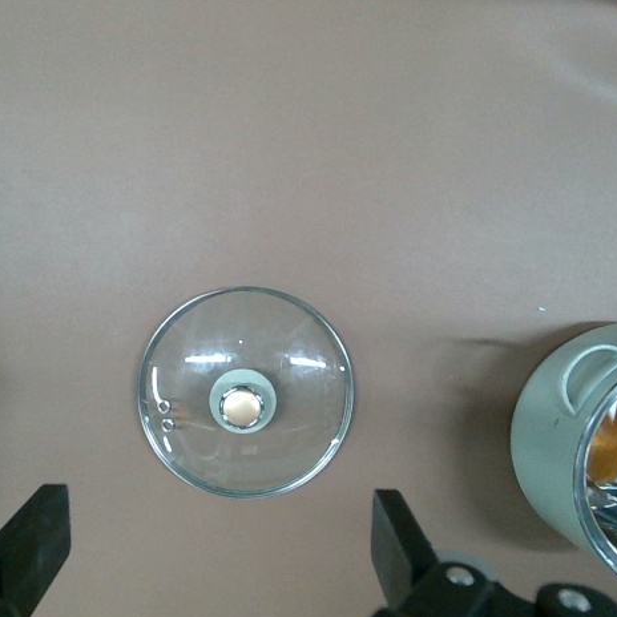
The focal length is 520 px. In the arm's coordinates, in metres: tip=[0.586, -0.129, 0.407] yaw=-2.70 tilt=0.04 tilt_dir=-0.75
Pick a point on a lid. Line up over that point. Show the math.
Lid: at (245, 383)
Spot straight below the gripper: (251, 359)
Error right in the image ≈ -0.006 m
Error up in the image ≈ -0.020 m
Image right, in the arm's axes = (cos(yaw), sin(yaw)) = (cos(-2.70), sin(-2.70)) = (-0.904, -0.427)
Image up, in the arm's axes = (-sin(yaw), cos(yaw)) = (0.427, -0.904)
Move = error right × image right + error up × image up = -0.006 × (-0.904, -0.427) + (-0.020) × (0.427, -0.904) = (-0.003, 0.021) m
New position = tip + move = (0.586, -0.129) + (-0.003, 0.021) = (0.583, -0.108) m
Distance to move = √((-0.003)² + 0.021²) = 0.021 m
Lined up before moving (within 0.02 m)? 0.021 ≥ 0.02, so no
